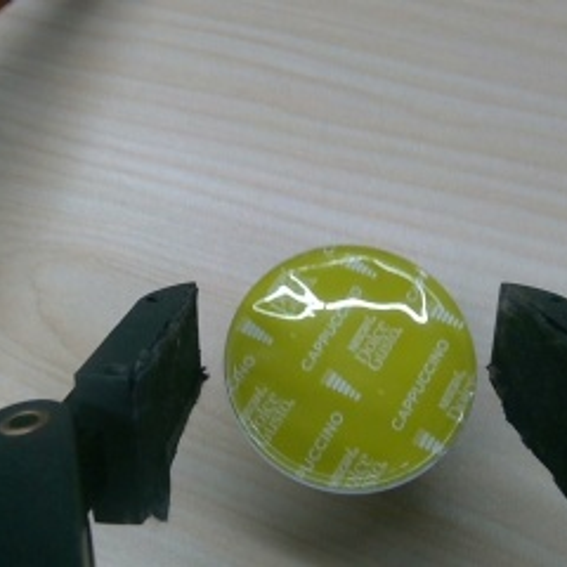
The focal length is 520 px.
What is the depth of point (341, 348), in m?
0.09
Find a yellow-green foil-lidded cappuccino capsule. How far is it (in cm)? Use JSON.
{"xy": [353, 357], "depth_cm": 9.0}
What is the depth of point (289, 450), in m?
0.09
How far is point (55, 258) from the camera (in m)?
0.16
